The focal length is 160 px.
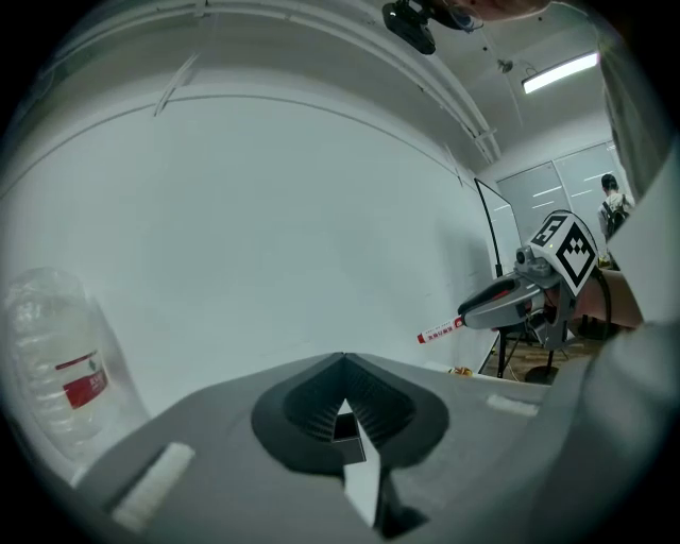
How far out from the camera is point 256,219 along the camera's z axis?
44.2cm

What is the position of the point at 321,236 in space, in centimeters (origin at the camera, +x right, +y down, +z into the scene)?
(-6.8, -12.6, 54.0)

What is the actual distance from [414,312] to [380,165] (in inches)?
30.89

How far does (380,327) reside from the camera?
1.996 feet

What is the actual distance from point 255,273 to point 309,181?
1.264ft

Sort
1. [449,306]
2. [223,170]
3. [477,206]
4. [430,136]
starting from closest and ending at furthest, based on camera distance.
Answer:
[223,170] → [449,306] → [430,136] → [477,206]

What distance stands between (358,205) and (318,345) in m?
0.556

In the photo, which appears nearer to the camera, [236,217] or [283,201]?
[236,217]

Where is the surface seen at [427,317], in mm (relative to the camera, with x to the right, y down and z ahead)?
(453, 232, 765)

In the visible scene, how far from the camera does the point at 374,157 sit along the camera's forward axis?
737 mm

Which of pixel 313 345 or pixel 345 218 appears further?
pixel 345 218

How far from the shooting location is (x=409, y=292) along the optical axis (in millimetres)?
714

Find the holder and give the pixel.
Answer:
(344, 427)

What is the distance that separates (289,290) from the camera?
466mm

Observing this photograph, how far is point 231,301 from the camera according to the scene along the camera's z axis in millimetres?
383

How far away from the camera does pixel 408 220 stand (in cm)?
78.5

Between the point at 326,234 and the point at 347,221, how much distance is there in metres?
0.111

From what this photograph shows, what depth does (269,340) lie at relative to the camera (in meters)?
0.418
